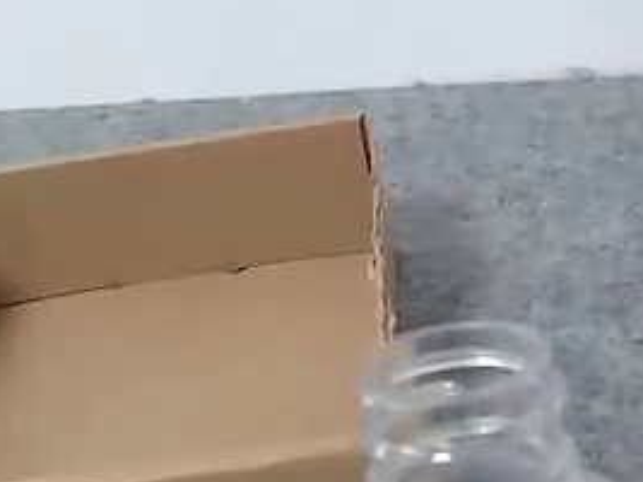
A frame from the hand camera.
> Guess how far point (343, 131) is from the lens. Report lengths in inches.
Point (343, 131) sits about 14.2 in away.
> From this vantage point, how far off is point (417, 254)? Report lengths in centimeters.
Roughly 38.5 cm from the viewpoint.
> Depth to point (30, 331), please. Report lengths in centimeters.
About 39.2 cm.
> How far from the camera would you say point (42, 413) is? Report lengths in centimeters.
Depth: 35.5 cm.
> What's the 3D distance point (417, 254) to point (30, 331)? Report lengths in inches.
Somewhere around 5.3 in.
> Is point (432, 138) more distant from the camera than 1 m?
Nope.
